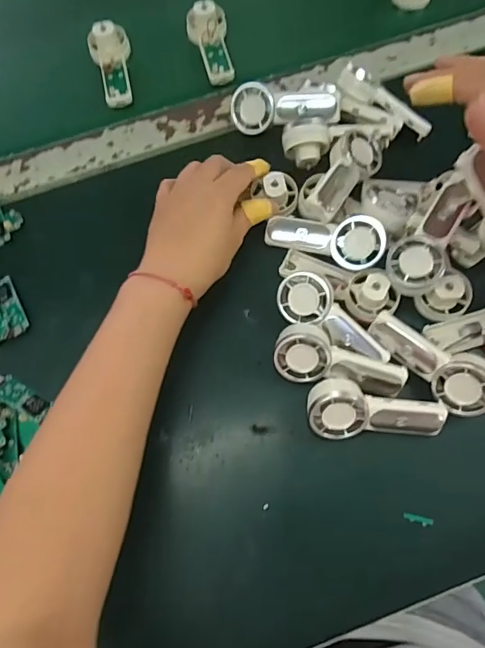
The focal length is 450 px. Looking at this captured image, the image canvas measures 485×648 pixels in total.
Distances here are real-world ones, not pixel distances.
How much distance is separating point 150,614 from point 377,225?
1.143 feet

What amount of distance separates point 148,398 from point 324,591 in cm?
25.9

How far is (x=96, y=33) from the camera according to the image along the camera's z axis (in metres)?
0.425

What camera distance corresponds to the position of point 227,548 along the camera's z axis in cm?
39.4

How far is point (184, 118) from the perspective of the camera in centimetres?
41.6

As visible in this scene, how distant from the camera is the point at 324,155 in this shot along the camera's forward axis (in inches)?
14.81

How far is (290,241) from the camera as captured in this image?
0.357 m

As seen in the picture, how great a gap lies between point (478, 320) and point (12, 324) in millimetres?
359

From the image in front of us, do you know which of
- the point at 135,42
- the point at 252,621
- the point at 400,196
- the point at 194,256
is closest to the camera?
the point at 194,256

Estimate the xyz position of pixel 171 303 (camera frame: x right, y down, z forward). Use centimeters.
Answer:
(-4.7, -1.4, 29.8)

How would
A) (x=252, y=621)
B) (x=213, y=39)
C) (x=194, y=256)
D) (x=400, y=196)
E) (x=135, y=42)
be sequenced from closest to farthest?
(x=194, y=256) → (x=400, y=196) → (x=252, y=621) → (x=213, y=39) → (x=135, y=42)

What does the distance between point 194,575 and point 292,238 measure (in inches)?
11.50

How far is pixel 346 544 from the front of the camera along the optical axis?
41.2 cm

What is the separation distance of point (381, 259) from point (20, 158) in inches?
13.00

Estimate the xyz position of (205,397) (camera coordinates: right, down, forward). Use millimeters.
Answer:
(-33, 66, 400)

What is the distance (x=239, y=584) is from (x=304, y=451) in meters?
0.127

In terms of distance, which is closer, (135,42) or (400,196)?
(400,196)

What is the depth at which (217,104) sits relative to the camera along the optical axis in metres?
0.421

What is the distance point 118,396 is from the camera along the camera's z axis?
0.880 feet

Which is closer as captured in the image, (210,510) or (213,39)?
(210,510)

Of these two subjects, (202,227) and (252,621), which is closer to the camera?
(202,227)

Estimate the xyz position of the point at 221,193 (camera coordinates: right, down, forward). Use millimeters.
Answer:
(-15, -94, 320)

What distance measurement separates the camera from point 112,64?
432 mm
